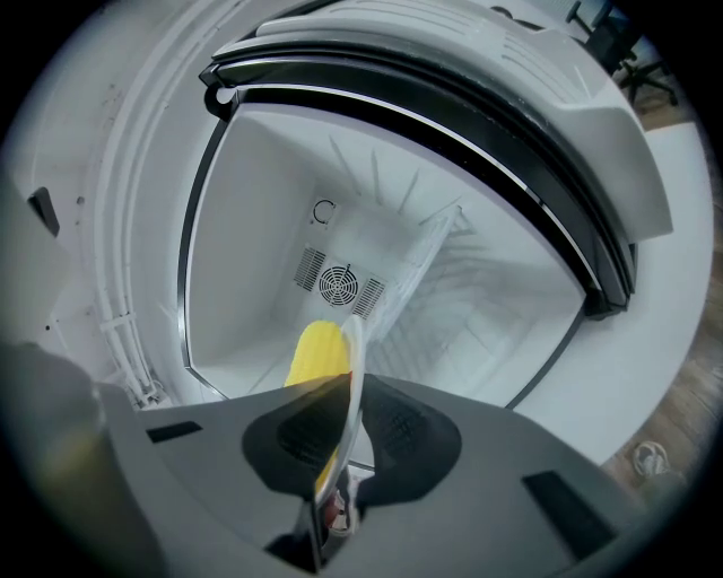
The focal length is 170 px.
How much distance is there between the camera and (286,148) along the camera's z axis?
0.171 meters

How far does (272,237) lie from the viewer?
0.282m

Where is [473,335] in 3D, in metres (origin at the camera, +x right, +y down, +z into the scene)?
(0.203, 0.080, 0.258)

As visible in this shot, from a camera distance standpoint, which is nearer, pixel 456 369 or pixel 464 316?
pixel 456 369

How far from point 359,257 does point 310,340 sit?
22.7cm

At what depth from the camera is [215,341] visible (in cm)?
24.3

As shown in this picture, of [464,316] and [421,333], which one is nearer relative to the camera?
[464,316]

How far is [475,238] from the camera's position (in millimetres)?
184

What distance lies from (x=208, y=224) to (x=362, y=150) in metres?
0.182

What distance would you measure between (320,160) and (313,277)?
0.747 feet

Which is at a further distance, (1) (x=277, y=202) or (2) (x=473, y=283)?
(2) (x=473, y=283)

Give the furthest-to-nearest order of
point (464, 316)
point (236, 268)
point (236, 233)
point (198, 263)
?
point (464, 316) > point (236, 268) > point (236, 233) > point (198, 263)

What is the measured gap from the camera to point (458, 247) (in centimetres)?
26.7

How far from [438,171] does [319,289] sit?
31.0cm

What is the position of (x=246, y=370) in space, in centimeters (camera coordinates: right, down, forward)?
(-20.1, 14.8, 26.4)

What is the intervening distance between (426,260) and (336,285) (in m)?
0.226

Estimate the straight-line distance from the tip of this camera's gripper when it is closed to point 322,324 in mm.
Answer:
60

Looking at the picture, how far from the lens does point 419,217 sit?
23.7 centimetres

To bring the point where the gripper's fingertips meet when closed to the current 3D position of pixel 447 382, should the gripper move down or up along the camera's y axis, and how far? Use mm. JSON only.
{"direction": "down", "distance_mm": 110}

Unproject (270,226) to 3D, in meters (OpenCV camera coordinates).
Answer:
(-0.144, -0.107, 0.259)

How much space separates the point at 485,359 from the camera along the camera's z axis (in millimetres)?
210

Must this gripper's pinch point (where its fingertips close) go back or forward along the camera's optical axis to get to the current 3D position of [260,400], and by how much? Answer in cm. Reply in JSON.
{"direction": "back", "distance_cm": 4.2}

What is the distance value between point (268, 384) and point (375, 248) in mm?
325

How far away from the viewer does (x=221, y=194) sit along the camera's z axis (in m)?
0.147

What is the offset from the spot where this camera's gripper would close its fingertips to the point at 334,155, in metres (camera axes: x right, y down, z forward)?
(-0.017, -0.199, 0.050)

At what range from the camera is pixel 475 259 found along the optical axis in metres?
0.265

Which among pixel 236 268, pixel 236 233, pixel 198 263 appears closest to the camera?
pixel 198 263
